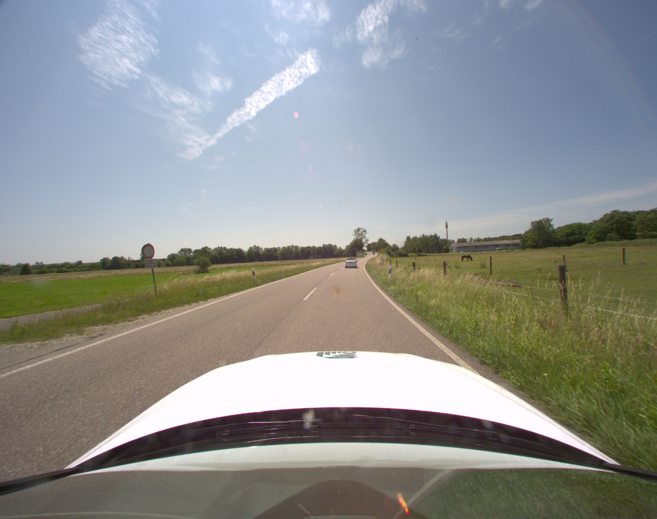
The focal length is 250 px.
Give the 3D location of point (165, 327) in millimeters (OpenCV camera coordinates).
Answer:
(-3876, 1588, 5674)

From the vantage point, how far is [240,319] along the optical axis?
6276 mm

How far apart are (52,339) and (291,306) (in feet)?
17.6

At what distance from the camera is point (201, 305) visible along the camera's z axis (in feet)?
27.6

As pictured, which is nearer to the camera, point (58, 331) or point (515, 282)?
point (58, 331)

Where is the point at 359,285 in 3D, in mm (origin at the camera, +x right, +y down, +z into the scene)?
(1459, 1507, 13690)

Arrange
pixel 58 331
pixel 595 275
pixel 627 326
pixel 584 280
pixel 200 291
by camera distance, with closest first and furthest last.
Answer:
pixel 627 326
pixel 58 331
pixel 200 291
pixel 584 280
pixel 595 275

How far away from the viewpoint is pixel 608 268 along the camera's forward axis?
779 inches

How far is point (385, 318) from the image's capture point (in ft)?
20.5

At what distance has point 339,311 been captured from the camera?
23.7ft

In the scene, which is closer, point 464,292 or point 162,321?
point 162,321

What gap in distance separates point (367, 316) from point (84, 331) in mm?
6689

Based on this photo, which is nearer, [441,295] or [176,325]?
[176,325]

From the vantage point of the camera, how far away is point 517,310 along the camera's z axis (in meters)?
5.65

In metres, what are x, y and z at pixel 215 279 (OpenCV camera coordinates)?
(-6.34, 1.16, 13.29)

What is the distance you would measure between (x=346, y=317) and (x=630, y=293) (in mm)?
11446

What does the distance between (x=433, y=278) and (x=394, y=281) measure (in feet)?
7.60

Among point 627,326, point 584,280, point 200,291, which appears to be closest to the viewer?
point 627,326

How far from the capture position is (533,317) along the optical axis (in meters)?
4.93

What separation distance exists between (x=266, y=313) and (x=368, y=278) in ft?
37.6

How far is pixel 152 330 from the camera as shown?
17.7ft

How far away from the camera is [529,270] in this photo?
2221 cm

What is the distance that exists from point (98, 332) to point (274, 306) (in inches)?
163
